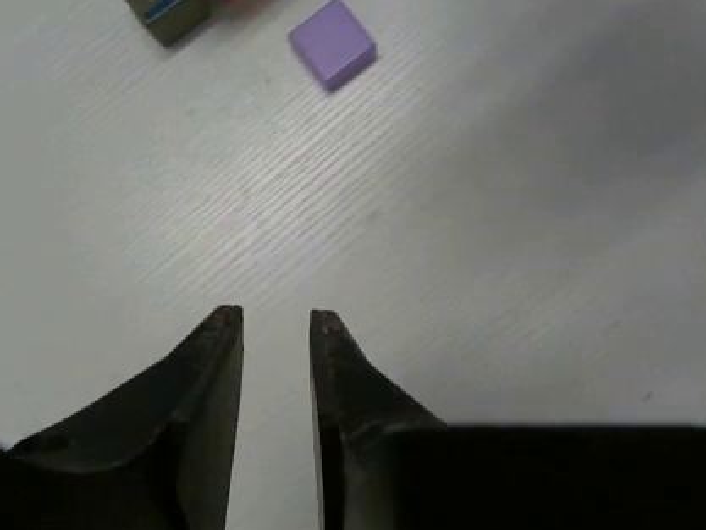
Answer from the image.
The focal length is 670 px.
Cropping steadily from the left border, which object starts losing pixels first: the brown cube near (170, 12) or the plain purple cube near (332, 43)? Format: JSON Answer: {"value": "the brown cube"}
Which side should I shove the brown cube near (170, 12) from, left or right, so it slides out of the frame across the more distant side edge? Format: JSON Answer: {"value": "left"}
